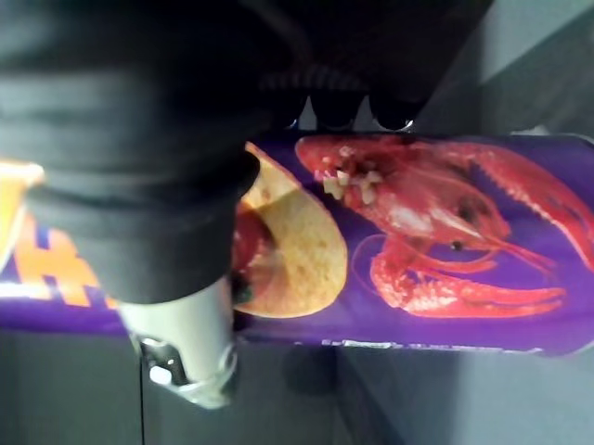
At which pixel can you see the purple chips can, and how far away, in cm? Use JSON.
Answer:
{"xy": [419, 251], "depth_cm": 7.9}

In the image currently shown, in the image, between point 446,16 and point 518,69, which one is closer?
point 446,16

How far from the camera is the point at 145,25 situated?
37 mm

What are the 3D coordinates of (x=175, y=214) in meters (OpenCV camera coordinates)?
(-0.020, -0.003, 0.049)

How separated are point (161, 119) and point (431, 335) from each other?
87mm

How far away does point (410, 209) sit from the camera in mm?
78

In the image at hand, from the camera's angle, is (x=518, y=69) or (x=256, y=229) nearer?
(x=256, y=229)

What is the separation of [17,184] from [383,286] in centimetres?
10.0

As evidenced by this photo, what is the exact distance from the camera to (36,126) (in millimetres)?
41

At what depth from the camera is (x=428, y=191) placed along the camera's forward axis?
0.079 metres

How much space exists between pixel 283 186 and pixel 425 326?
5.7 cm

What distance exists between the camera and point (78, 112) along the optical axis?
0.130 feet

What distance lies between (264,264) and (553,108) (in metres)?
0.148

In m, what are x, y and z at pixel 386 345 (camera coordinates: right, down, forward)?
(0.029, 0.034, 0.085)

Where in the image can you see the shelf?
(529, 399)

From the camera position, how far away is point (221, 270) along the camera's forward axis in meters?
0.063

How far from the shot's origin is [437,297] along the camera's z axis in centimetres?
7.9

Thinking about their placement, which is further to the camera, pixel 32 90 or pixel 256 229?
pixel 256 229

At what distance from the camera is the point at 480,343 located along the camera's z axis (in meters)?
0.084
